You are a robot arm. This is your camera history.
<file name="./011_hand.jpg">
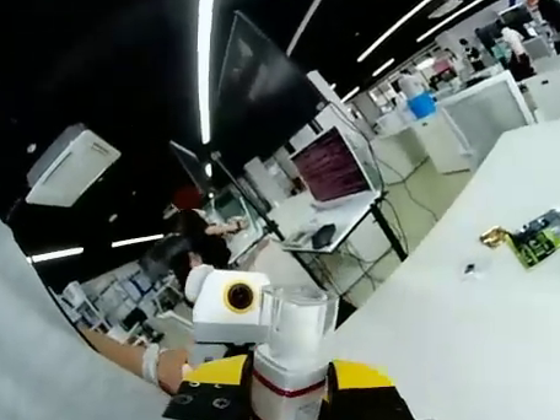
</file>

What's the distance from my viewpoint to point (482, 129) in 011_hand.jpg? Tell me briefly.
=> Roughly 0.91 m from the viewpoint.
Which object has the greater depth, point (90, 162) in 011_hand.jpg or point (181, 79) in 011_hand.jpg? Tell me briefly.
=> Point (181, 79) in 011_hand.jpg is deeper.
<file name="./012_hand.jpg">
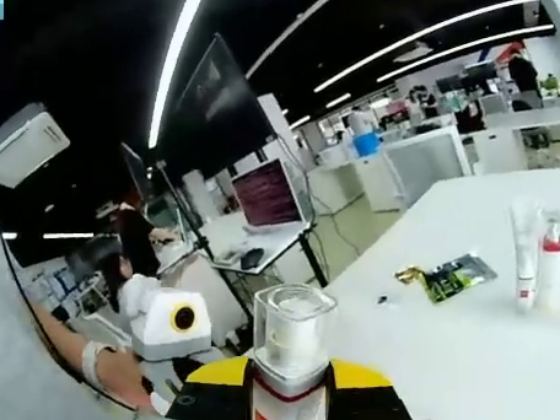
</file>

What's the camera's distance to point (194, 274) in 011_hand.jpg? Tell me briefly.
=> That's 0.22 m.
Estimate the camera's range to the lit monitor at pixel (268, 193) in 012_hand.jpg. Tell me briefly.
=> Estimated at 0.91 m.
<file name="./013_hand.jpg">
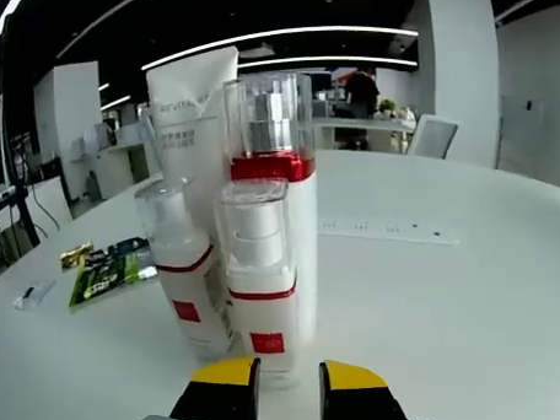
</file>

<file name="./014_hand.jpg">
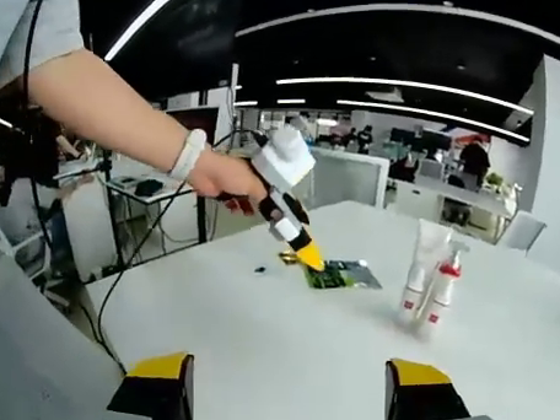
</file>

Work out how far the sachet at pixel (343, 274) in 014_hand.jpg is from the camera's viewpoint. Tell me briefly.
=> Close to 0.55 m.
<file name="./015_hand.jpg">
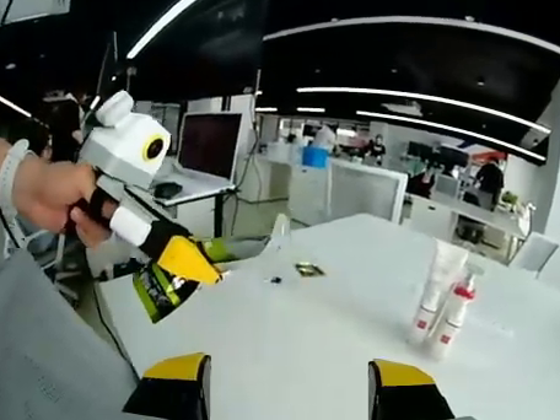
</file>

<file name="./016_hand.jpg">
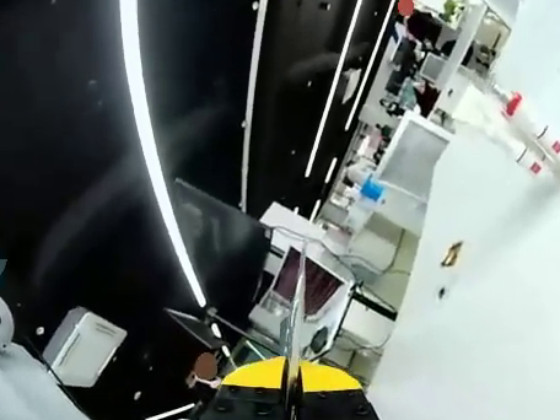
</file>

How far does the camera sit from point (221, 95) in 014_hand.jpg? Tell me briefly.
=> I'd say 4.44 m.
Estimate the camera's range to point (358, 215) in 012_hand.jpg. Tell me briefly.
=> Estimated at 3.42 m.
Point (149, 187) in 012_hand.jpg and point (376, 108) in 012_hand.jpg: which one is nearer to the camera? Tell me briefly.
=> It looks like point (149, 187) in 012_hand.jpg is nearer.
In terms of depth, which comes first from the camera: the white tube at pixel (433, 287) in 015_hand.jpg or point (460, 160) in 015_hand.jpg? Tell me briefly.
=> the white tube at pixel (433, 287) in 015_hand.jpg
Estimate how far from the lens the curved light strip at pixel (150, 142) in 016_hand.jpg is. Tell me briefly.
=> I'd estimate 1.84 m.
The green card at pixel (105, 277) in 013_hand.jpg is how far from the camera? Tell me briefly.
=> Approximately 0.25 m.
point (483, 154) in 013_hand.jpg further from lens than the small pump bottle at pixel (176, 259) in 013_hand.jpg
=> Yes
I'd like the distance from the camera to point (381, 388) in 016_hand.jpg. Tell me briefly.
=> Roughly 0.42 m.
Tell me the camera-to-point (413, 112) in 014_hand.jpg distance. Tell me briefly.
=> Approximately 4.94 m.
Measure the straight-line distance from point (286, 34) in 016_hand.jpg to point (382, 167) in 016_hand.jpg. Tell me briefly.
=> My estimate is 2.74 m.
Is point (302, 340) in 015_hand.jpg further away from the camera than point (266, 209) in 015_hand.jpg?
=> No
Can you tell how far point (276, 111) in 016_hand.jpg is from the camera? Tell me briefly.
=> It's 3.82 m away.
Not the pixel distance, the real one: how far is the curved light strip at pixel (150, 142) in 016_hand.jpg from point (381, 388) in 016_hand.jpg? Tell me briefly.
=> That's roughly 2.10 m.
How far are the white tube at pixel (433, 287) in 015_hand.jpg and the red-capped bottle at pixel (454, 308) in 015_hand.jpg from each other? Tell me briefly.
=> Best guess: 0.05 m.
